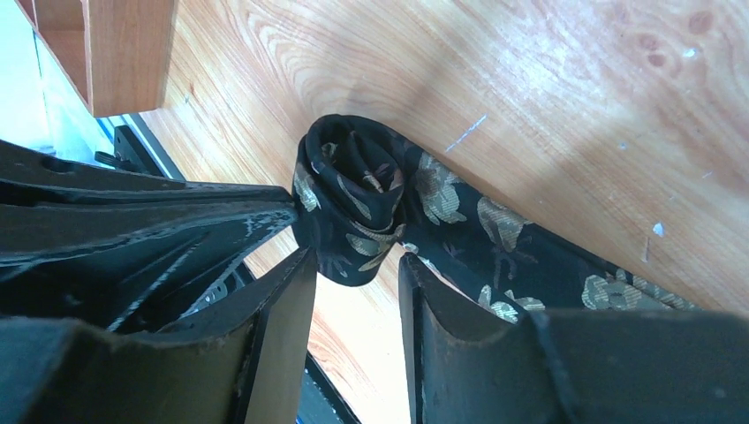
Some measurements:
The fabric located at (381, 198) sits 5.6 in from the camera.
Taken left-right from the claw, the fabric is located 0.4 in to the right.
